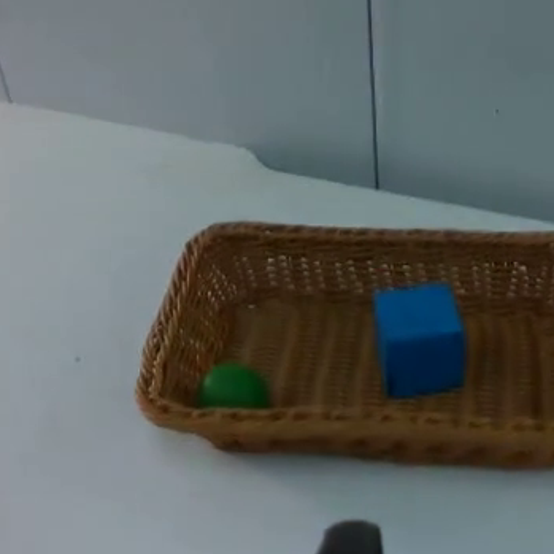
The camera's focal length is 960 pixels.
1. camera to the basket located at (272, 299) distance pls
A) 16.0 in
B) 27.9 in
B
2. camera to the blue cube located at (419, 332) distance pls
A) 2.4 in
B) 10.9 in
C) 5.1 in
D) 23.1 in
D
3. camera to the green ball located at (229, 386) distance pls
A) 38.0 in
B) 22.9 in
B
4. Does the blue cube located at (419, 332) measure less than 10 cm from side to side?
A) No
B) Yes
B
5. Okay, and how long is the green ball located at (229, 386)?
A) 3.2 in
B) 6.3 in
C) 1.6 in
C
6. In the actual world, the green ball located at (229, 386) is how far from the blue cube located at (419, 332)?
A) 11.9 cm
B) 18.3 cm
A
